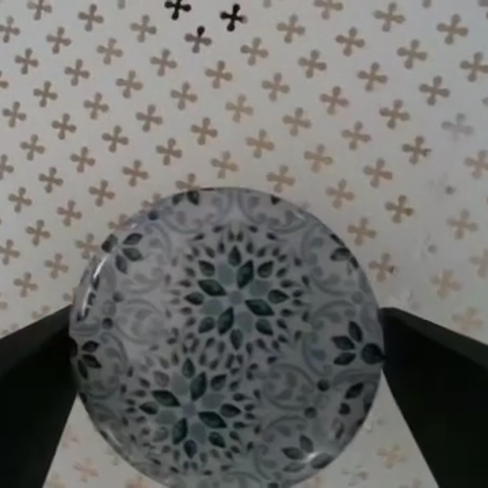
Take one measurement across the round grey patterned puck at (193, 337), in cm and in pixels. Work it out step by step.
Real span ≈ 6.6 cm
Endpoints: (71, 337), (382, 337)
Span in pixels = 382 - 71 = 311 px
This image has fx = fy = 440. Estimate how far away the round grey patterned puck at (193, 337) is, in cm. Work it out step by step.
Depth = focal length · real span / span in pixels = 440 · 6.6 / 311 = 9.3 cm
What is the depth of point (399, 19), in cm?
11.6
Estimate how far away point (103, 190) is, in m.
0.126
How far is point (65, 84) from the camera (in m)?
0.128
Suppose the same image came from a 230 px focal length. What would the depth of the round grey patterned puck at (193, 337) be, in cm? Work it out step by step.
Depth = focal length · real span / span in pixels = 230 · 6.6 / 311 = 4.9 cm
